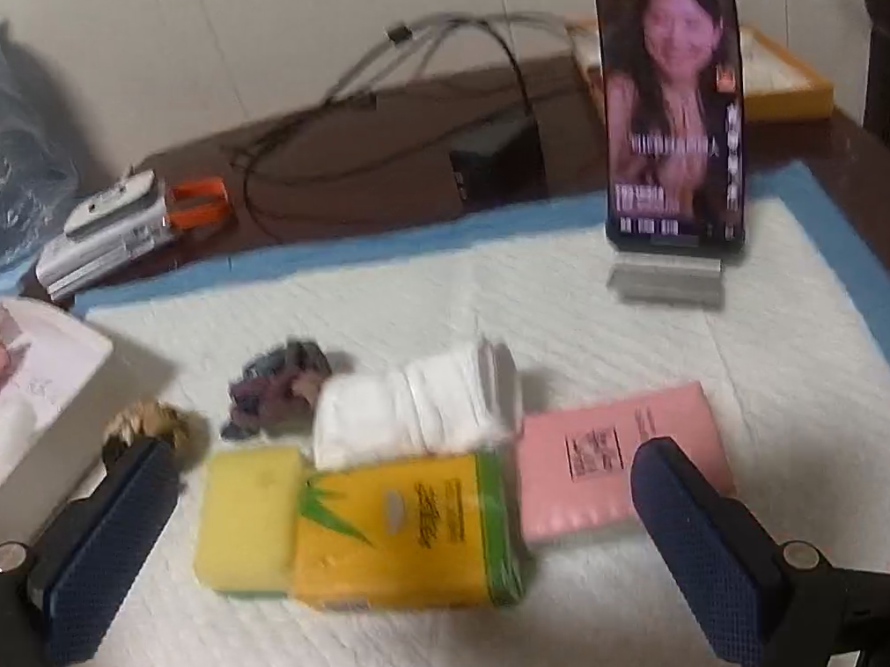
On a mirror-reversed display of this view, which side of the yellow sponge would the yellow tissue pack at (411, 529) show up on, right or left? Answer: left
Is a leftward sweep from the image centre the one that risks meeting the pink pack at (614, 467)? Answer: no
If the arm on the image's left takes whichever of the two is further left, which does it take, the black adapter or the yellow sponge? Answer: the yellow sponge
Reading across the image the way English is read, which one comes later, the grey-purple scrunchie or the pink pack at (614, 467)? Answer: the pink pack
If one sentence says the grey-purple scrunchie is not left of centre and another says the grey-purple scrunchie is not right of centre, which sentence is correct, the second or the first? Answer: the second
Taking the top-left corner as the origin, which would have the maximum y pixel coordinate, the yellow sponge or the phone? Answer: the yellow sponge
